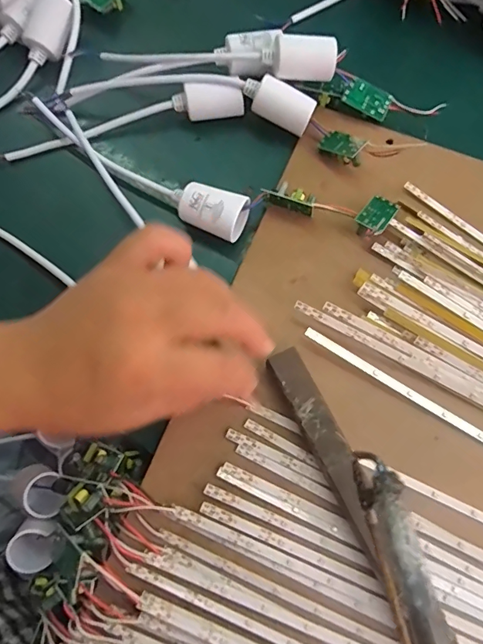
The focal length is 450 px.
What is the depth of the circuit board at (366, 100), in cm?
34.5
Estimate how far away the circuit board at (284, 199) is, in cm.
31.9
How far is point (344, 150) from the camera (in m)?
0.329
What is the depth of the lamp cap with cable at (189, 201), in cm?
32.4
